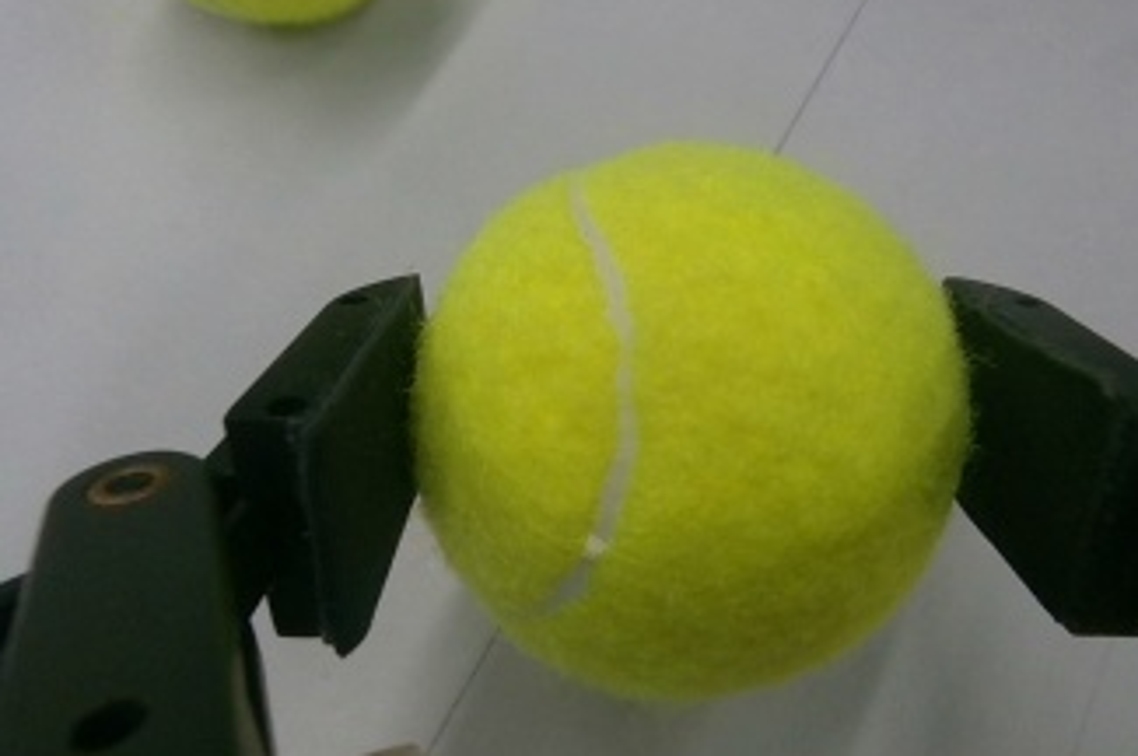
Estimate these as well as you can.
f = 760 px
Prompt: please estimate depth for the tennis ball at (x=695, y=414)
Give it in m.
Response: Looks like 0.077m.

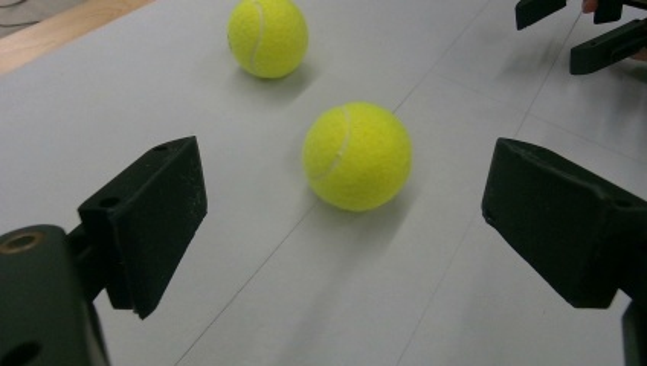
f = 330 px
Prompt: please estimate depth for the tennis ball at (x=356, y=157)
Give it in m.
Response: Looks like 0.177m.

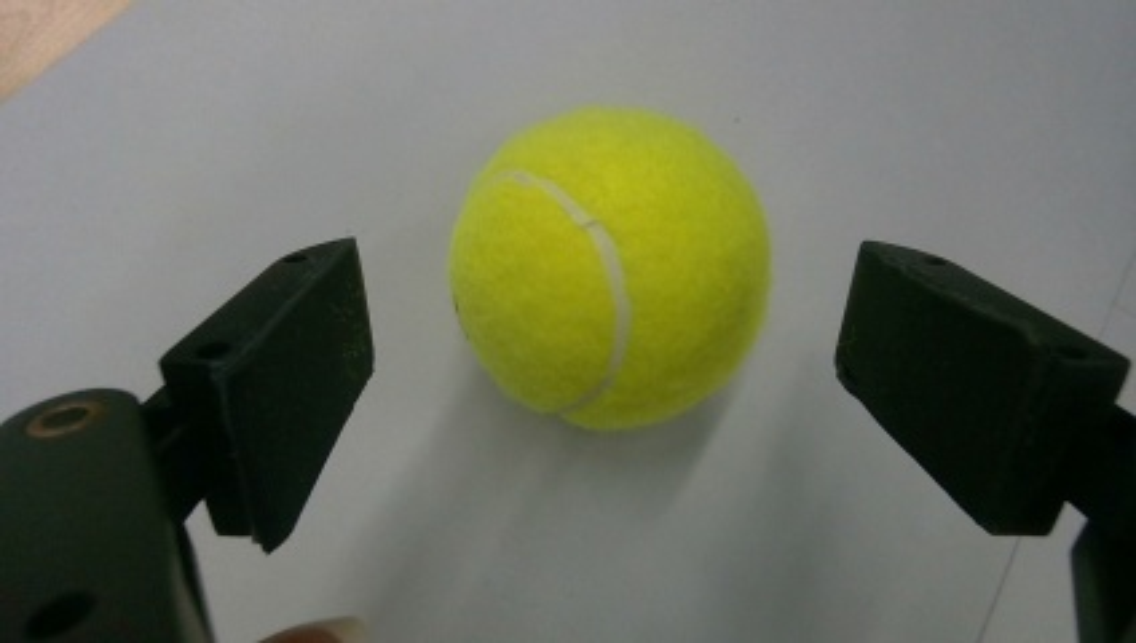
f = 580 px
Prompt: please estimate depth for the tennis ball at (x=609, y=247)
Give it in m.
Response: Looks like 0.096m.

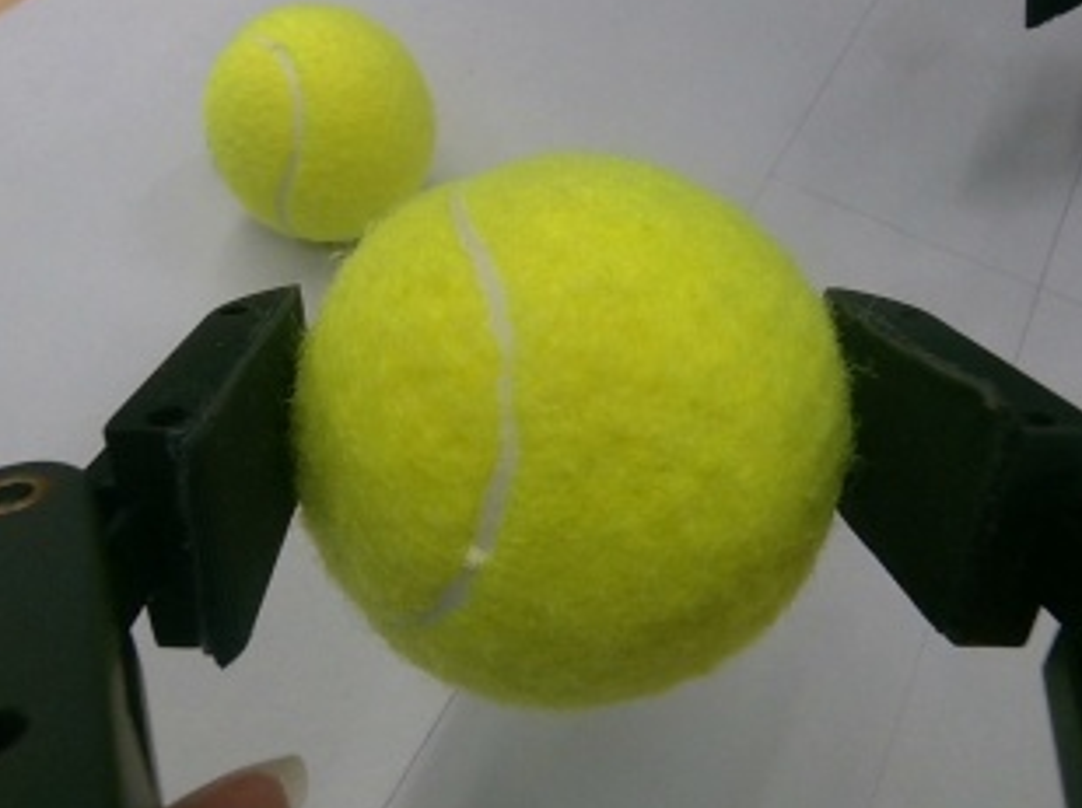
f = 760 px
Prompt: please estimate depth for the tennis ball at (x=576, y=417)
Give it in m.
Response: Looks like 0.078m.

